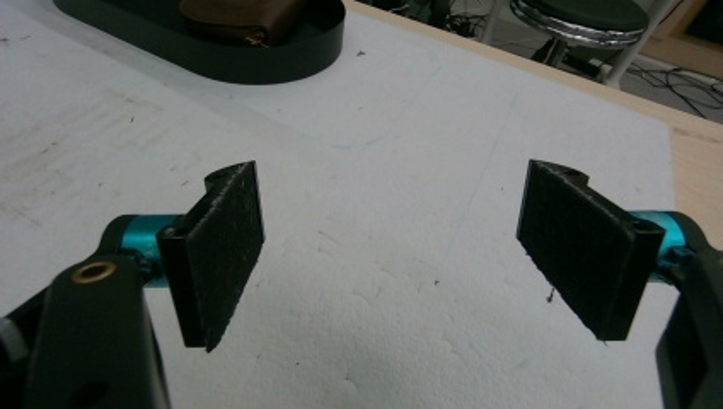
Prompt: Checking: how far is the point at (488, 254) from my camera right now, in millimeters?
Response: 199 mm

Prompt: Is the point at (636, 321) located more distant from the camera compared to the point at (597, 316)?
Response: yes

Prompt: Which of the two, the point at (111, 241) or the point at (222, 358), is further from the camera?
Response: the point at (222, 358)

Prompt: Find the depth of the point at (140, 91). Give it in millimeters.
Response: 263 mm

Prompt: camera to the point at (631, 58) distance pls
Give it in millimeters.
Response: 1419 mm

